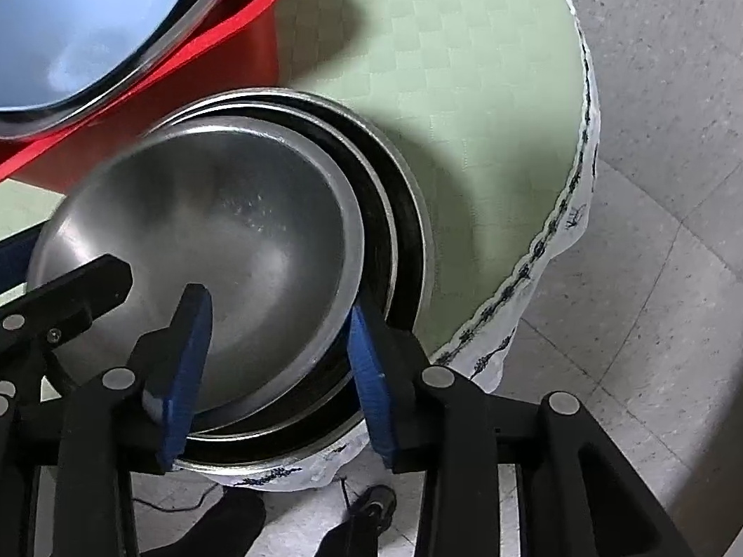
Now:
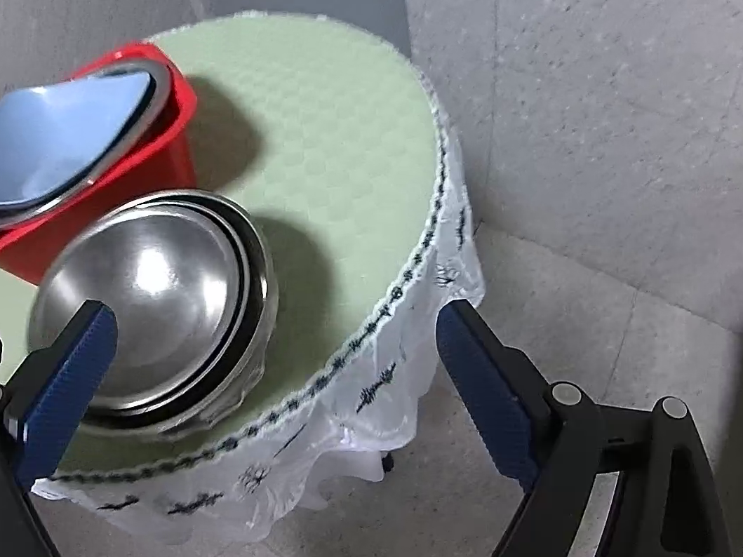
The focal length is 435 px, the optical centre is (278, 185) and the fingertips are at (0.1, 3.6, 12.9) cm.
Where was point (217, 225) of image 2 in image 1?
[323, 149]
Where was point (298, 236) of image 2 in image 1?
[417, 151]
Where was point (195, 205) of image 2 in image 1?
[286, 112]
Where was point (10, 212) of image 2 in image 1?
[34, 117]
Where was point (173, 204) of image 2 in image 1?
[256, 112]
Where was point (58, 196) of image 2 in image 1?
[97, 95]
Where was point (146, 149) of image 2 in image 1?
[220, 29]
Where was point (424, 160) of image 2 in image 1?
[568, 73]
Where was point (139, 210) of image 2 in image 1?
[210, 119]
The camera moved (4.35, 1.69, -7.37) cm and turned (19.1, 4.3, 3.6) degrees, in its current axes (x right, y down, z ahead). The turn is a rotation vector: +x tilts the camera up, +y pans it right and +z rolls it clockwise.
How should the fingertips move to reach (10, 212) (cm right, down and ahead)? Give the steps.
In image 1: (34, 117)
Lens distortion: too large to triangulate
Estimated depth ≈ 25.6 cm
Right of the camera ≈ -18.3 cm
Down from the camera ≈ 1.9 cm
Offset = (right, down, depth) − fingertips = (-18.3, 1.9, 25.6) − (0.1, 3.6, 12.9) = (-18.4, -1.7, 12.7) cm
Between the fingers? no
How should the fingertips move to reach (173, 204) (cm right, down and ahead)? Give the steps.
In image 1: (256, 112)
Lens distortion: small
Without the rotation = (256, 112) rotated by (-19.1, -4.3, -3.6) degrees = (223, 261)
Disparity in y = 261 − 204 = 57 px
Pixels from centre = 261 − 185 = 76 px
Depth = (focal length × move down − pixels from centre × move ahead) ÷ disparity = (435 × 1.69 − 76 × (-7.37)) ÷ 57 = (735.15 − (-560.12)) ÷ 57 = 1295.27 ÷ 57 = 22.7 cm
Right of the camera = (x − centre x) × depth ÷ focal length = (173 − 278) × 22.7 ÷ 435 = -5.5 cm
Down from the camera = (y − centre y) × depth ÷ focal length = (204 − 185) × 22.7 ÷ 435 = 1.0 cm
Offset = (right, down, depth) − fingertips = (-5.5, 1.0, 22.7) − (0.1, 3.6, 12.9) = (-5.6, -2.6, 9.8) cm
Between the fingers? no
